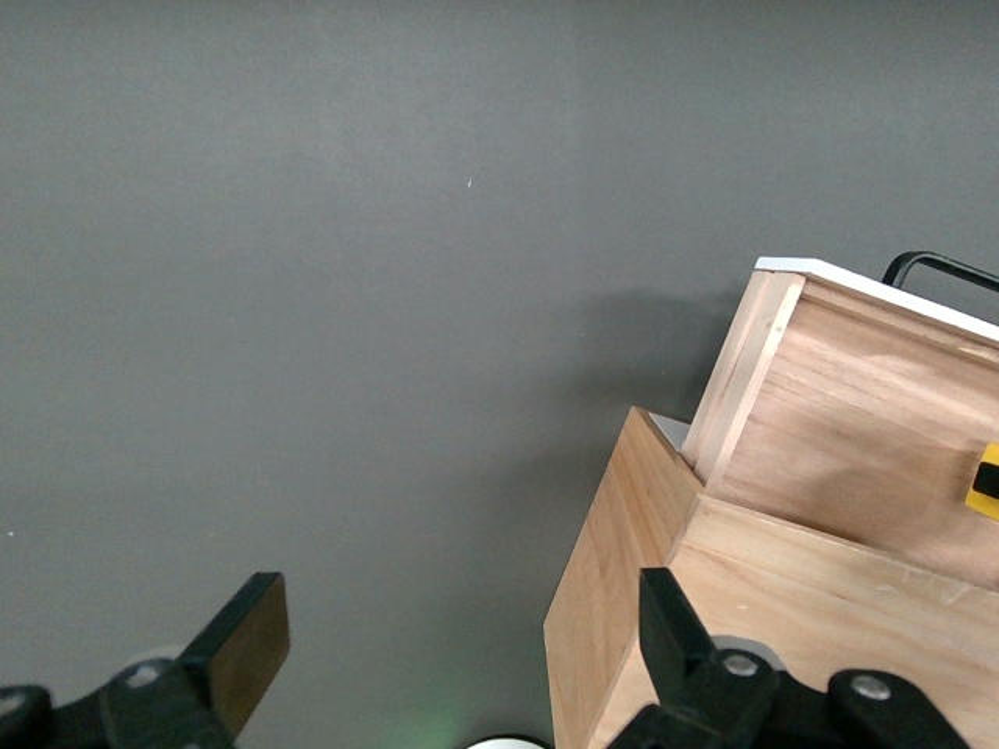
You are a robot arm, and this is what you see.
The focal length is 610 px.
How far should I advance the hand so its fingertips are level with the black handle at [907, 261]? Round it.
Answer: Approx. 10 in.
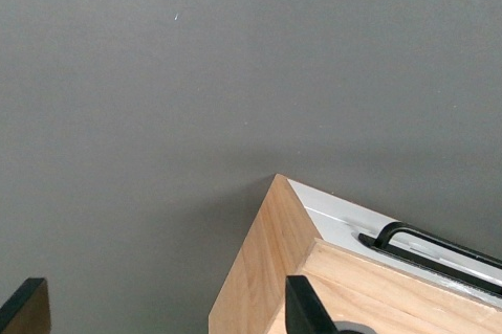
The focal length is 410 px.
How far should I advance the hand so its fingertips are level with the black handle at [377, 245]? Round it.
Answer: Approx. 10 in.
